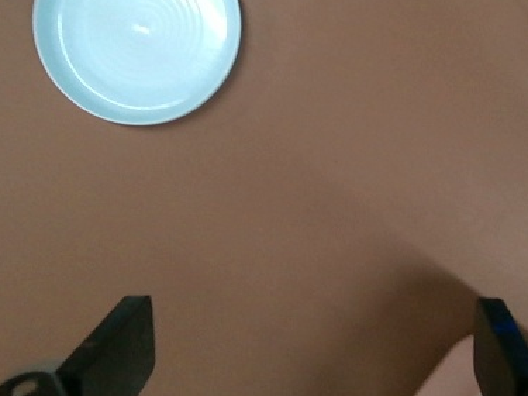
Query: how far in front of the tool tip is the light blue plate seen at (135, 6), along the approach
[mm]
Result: 358mm
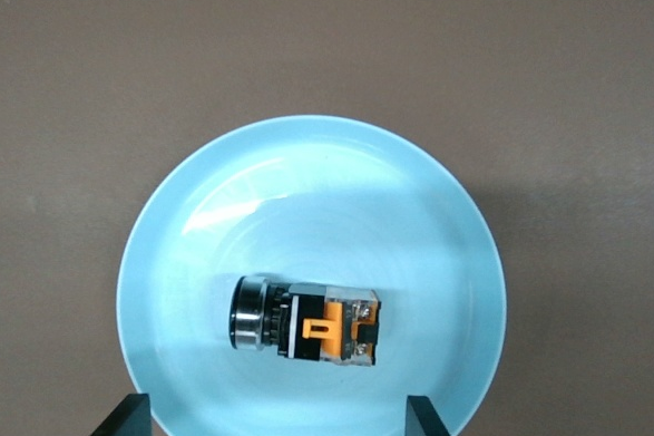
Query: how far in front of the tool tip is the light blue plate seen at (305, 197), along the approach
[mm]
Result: 57mm
